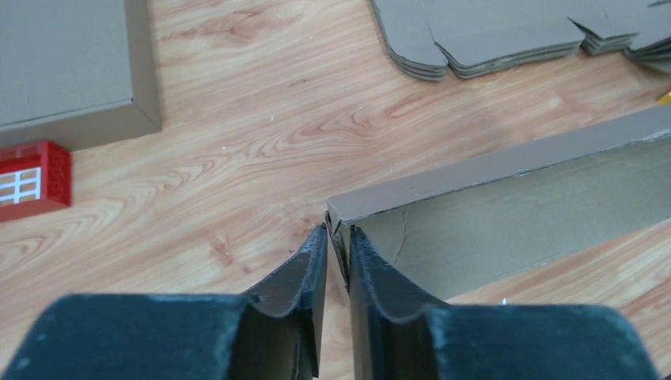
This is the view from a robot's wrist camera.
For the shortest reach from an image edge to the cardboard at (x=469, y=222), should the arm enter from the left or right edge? Right.
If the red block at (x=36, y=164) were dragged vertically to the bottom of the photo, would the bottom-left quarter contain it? Yes.
